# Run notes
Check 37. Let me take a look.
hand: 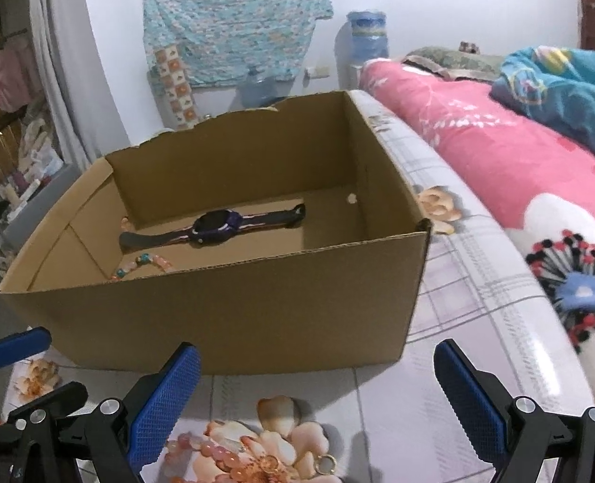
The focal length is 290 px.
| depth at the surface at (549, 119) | 355mm |
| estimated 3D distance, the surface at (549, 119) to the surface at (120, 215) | 721mm |
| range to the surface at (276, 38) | 1681mm |
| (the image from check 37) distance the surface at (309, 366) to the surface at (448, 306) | 106mm |
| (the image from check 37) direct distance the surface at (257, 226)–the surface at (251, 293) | 185mm |
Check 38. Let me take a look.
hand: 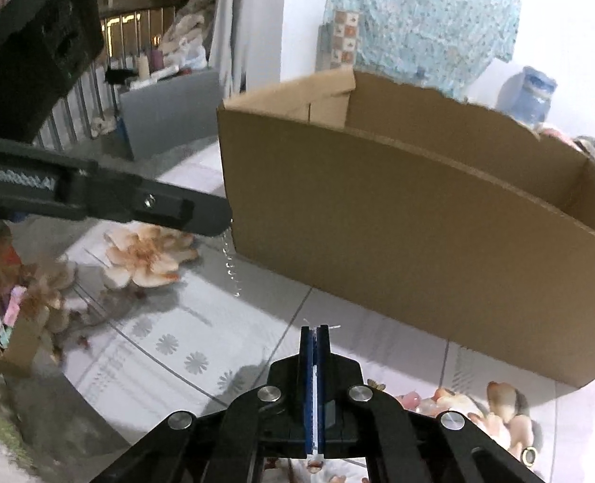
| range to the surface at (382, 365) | 159mm |
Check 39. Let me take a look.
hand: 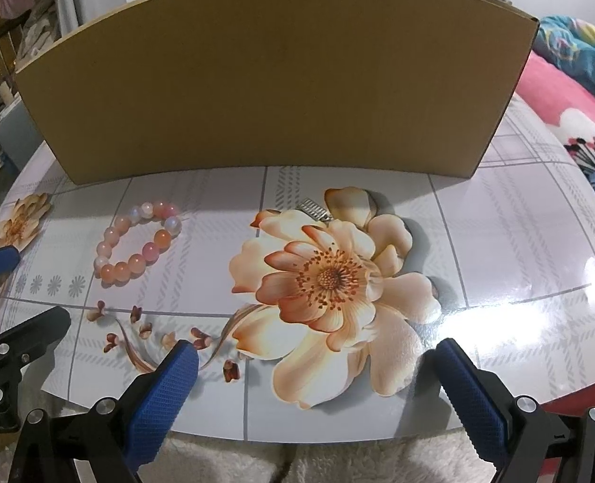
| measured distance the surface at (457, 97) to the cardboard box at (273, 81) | 91mm |
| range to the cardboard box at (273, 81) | 125mm |
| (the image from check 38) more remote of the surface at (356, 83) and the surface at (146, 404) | the surface at (356, 83) |
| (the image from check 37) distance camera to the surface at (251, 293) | 117mm |
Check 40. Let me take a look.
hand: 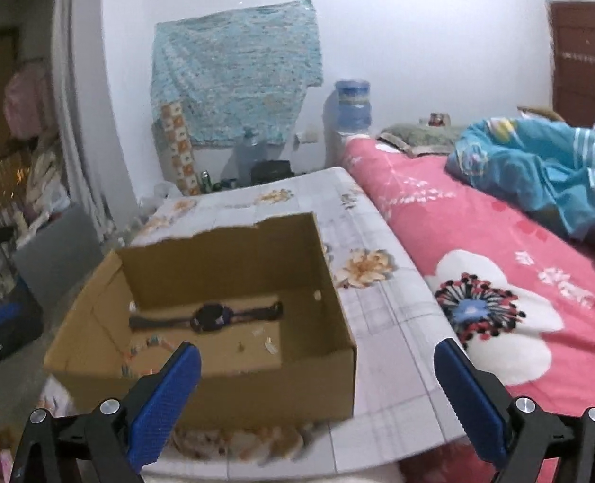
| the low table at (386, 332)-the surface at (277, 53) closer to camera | the low table at (386, 332) |
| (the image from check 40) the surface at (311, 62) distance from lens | 1866mm |
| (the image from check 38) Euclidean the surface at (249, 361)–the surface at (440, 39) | 2215mm |
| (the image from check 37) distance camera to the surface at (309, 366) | 172mm |
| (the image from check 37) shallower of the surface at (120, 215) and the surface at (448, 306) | the surface at (448, 306) |
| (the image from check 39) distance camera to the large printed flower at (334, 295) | 126mm |
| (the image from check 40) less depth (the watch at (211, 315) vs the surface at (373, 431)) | the surface at (373, 431) |
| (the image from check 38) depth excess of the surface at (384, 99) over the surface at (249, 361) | 137mm |
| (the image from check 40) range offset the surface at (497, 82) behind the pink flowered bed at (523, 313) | 1549mm |
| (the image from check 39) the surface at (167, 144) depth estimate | 160mm |
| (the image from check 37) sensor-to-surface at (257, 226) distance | 297mm |
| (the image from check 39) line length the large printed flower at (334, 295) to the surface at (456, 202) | 95mm |
